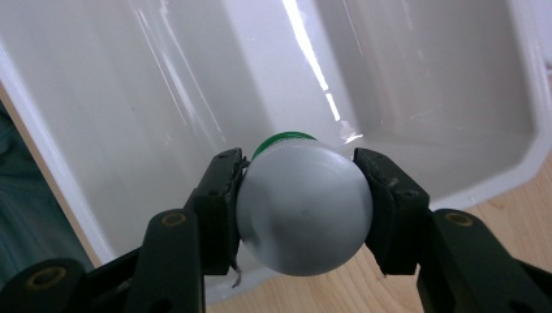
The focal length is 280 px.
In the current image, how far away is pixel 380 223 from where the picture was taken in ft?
0.266

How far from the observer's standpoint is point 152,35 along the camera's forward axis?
216mm

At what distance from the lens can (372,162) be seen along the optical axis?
0.094 m

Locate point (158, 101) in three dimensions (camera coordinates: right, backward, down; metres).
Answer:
(-0.093, -0.224, -0.045)

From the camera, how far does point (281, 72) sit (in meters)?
0.222

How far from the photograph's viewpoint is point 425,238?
74 mm

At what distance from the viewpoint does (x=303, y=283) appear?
0.254 meters

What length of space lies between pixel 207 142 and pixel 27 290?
0.183m

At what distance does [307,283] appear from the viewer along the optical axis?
25.4cm

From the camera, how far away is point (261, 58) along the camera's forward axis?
0.220 m

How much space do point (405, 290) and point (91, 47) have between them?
0.328 metres

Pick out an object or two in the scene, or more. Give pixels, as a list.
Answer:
- green cap (287, 136)

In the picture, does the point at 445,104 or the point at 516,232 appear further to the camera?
the point at 516,232

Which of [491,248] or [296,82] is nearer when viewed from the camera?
[491,248]

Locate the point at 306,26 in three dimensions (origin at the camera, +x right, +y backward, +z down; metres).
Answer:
(0.024, -0.216, -0.100)

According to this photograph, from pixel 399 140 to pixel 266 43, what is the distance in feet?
0.427

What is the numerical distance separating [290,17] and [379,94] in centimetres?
9.1

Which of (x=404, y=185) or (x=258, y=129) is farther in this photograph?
(x=258, y=129)
